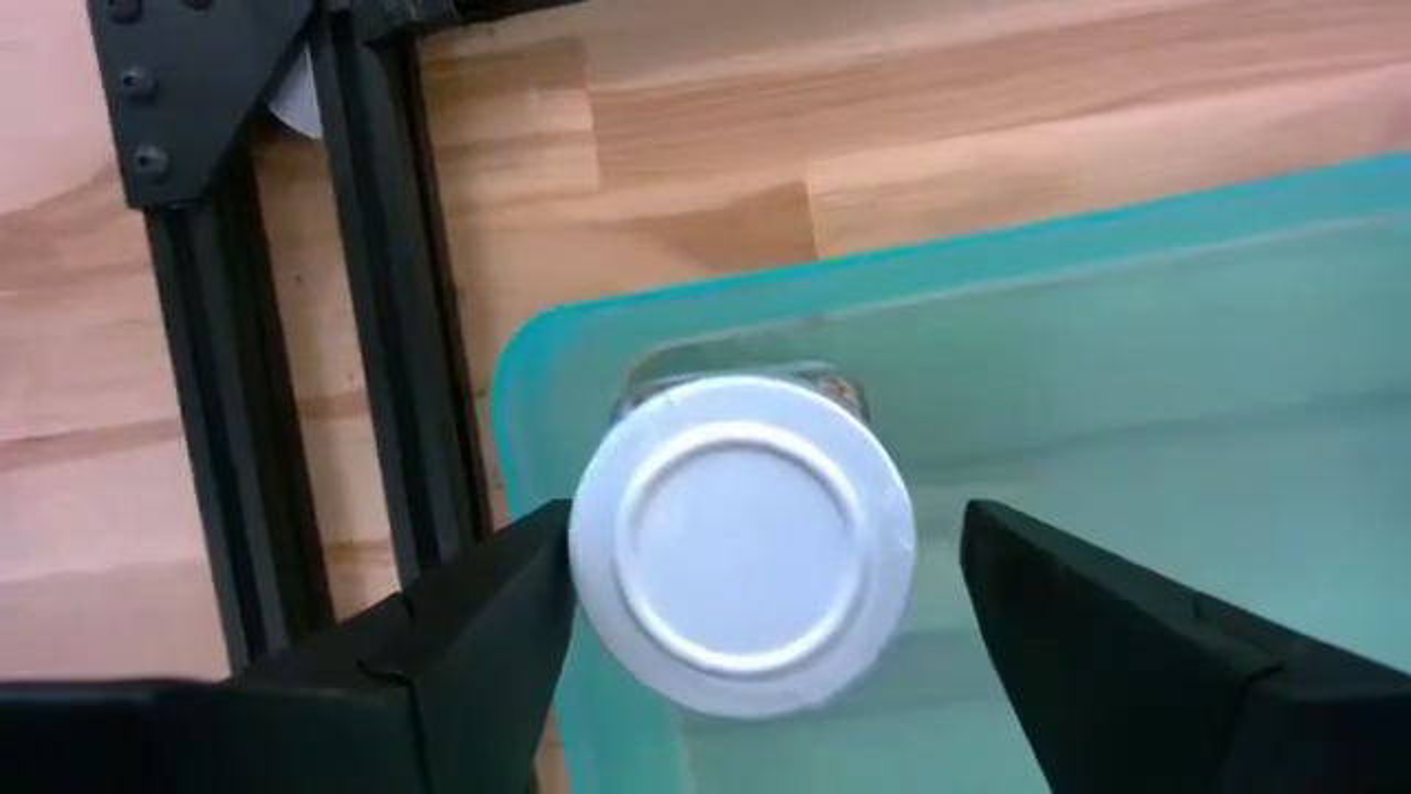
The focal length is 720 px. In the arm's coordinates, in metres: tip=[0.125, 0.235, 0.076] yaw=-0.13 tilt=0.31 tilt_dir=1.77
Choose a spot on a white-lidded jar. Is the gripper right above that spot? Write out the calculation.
White-lidded jar: at (739, 543)
Going straight down, the gripper lands at: (777, 528)
Error right in the image ≈ -0.004 m
Error up in the image ≈ 0.002 m
Image right, in the arm's axes = (cos(yaw), sin(yaw)) = (cos(-0.13), sin(-0.13)) = (0.992, -0.130)
Image up, in the arm's axes = (-sin(yaw), cos(yaw)) = (0.130, 0.992)
Move = error right × image right + error up × image up = -0.004 × (0.992, -0.130) + 0.002 × (0.130, 0.992) = (-0.004, 0.003) m
Goal = tip + move = (0.125, 0.235) + (-0.004, 0.003) = (0.121, 0.238) m
Distance to move = √((-0.004)² + 0.003²) = 0.005 m
Lined up (within 0.02 m)? 0.005 < 0.02, so yes
